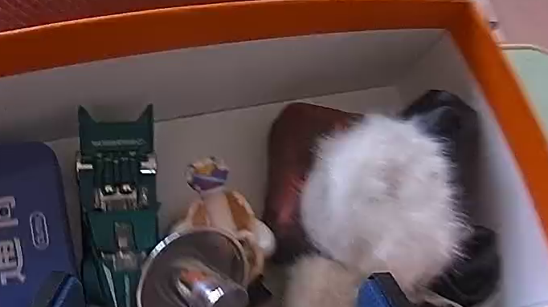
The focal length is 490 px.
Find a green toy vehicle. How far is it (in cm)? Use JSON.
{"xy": [117, 212], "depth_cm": 15.7}
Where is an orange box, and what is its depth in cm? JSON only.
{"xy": [533, 131], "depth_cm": 15.7}
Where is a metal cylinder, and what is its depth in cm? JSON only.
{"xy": [200, 288], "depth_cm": 12.7}
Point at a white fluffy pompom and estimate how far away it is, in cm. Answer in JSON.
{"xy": [381, 203], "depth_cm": 13.7}
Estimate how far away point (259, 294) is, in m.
0.146
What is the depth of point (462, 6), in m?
0.179
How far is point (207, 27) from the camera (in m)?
0.155
